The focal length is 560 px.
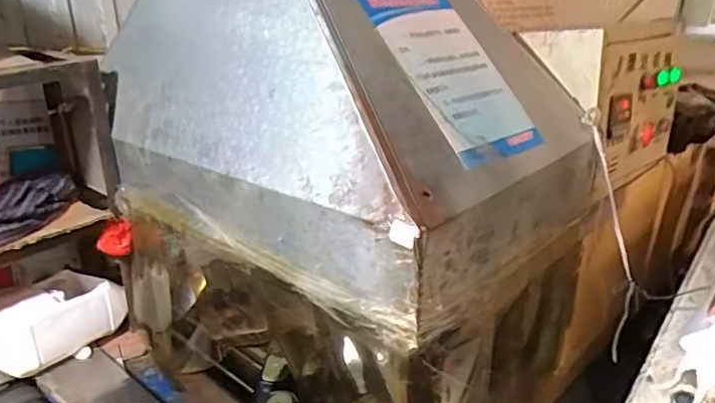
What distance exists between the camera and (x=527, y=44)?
1.039 m

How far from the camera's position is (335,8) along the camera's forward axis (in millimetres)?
758

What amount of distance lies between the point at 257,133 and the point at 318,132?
11.0cm

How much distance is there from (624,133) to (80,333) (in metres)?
1.126

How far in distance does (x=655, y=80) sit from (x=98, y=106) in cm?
107.7

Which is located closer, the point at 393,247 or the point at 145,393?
the point at 393,247

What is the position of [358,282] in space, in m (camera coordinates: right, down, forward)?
(0.000, 0.106, 0.724)

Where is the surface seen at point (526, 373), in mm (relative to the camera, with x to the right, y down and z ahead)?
(306, 312, 1033)

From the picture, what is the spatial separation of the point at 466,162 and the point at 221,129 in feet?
1.200

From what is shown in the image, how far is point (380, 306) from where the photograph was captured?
27.40 inches

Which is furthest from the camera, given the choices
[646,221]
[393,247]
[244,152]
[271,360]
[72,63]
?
[646,221]

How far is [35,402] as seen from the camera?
992 millimetres

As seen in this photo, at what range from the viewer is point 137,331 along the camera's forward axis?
1185 mm

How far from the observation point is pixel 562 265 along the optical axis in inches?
38.65

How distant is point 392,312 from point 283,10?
0.425 metres

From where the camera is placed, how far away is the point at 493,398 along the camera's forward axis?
1.053 metres

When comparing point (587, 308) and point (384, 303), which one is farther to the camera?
point (587, 308)

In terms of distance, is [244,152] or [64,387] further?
[64,387]

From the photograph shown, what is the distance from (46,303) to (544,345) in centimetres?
95.3

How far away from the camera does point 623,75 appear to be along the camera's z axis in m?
1.050

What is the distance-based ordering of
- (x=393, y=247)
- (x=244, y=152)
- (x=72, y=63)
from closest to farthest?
(x=393, y=247), (x=244, y=152), (x=72, y=63)

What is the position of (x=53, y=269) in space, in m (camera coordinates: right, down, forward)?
(-0.686, 0.154, 1.215)

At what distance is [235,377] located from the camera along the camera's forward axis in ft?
3.877
